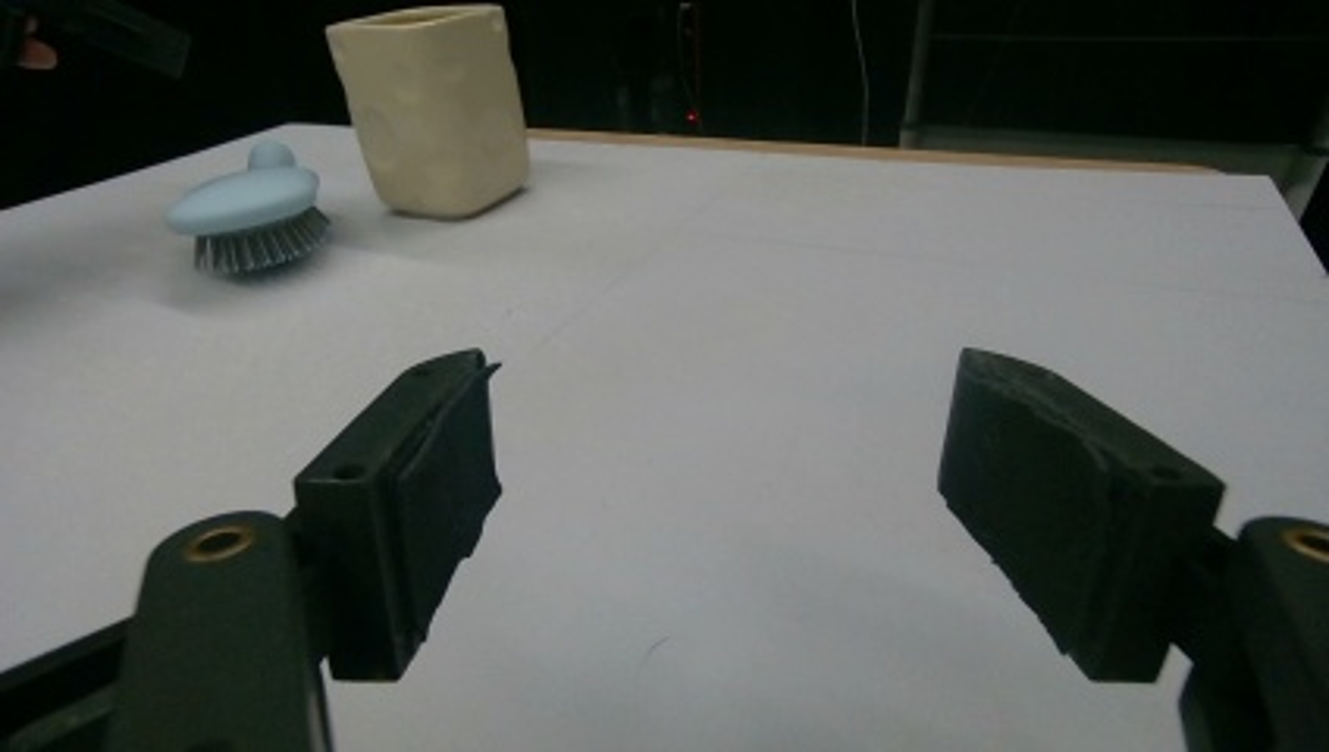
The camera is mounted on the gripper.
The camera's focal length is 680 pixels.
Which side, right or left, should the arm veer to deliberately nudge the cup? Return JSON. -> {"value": "left"}
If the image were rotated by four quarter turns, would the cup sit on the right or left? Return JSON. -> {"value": "left"}
